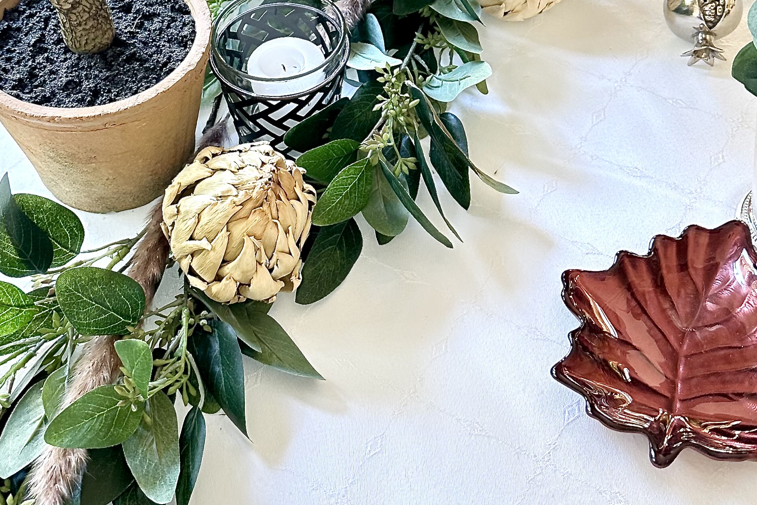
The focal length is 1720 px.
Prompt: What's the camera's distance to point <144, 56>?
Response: 0.949 m

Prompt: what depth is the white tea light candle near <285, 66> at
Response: 0.942 m

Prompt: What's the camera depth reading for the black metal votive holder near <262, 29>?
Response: 0.966 m

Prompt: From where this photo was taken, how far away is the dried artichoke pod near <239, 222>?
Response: 0.871 m

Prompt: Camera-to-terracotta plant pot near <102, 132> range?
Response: 0.901 m

